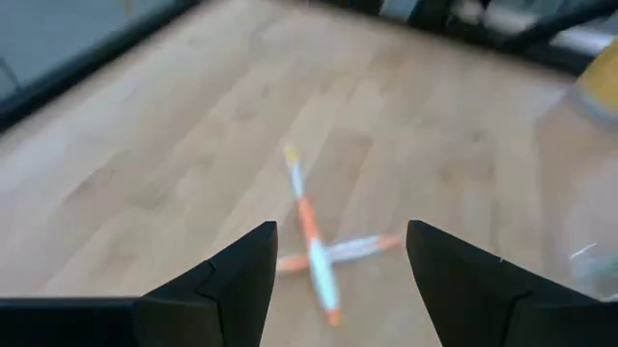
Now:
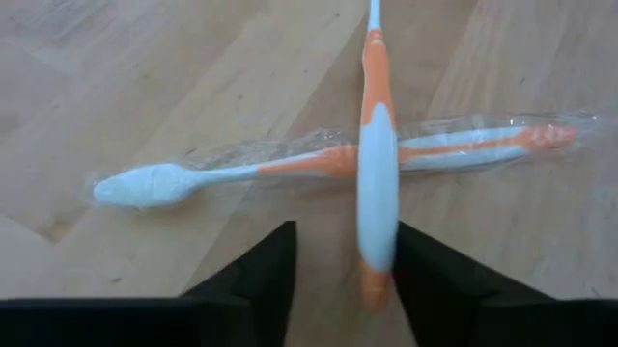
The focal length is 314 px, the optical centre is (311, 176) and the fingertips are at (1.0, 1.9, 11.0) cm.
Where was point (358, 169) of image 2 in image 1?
[310, 265]
